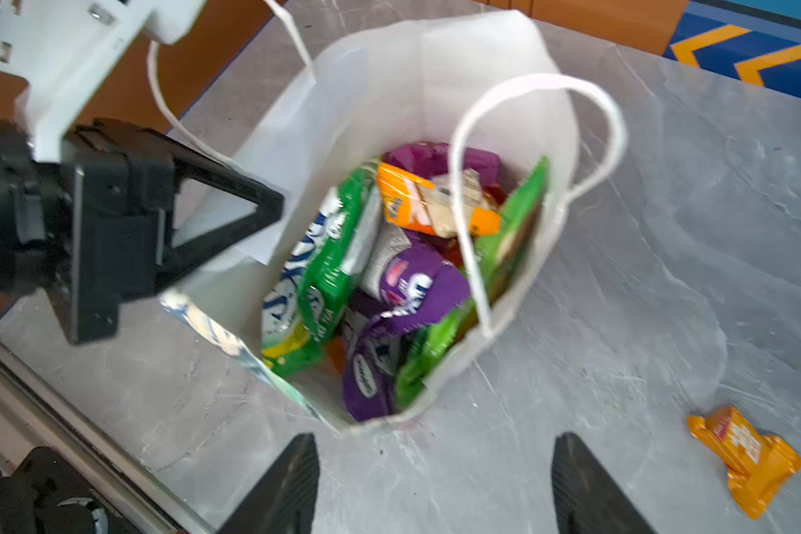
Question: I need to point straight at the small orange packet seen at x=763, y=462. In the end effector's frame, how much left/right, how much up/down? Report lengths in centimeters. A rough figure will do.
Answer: The alignment correction needed for the small orange packet seen at x=763, y=462 in the gripper's own frame is 28 centimeters right and 25 centimeters down.

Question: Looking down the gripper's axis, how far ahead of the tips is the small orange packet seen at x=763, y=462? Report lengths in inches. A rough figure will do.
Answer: The small orange packet seen at x=763, y=462 is 6 inches ahead.

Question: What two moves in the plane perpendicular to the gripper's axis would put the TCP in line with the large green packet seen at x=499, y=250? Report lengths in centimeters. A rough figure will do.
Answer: The alignment correction needed for the large green packet seen at x=499, y=250 in the gripper's own frame is 4 centimeters right and 4 centimeters down.

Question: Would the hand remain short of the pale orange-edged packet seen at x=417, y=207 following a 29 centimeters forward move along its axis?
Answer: no

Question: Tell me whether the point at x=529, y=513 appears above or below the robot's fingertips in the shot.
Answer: In the shot, the point at x=529, y=513 is below the robot's fingertips.

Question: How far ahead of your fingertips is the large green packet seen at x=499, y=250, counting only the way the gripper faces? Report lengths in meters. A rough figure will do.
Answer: The large green packet seen at x=499, y=250: 0.15 meters.

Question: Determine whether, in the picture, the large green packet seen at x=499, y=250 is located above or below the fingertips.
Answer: The large green packet seen at x=499, y=250 appears above the fingertips in the picture.

